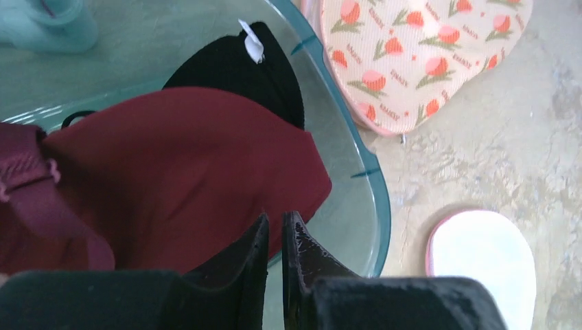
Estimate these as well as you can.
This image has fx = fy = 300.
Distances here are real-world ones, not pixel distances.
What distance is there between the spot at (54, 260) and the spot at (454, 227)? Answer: Around 34.3 cm.
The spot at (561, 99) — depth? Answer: Around 42.5 cm.
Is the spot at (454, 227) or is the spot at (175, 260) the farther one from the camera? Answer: The spot at (454, 227).
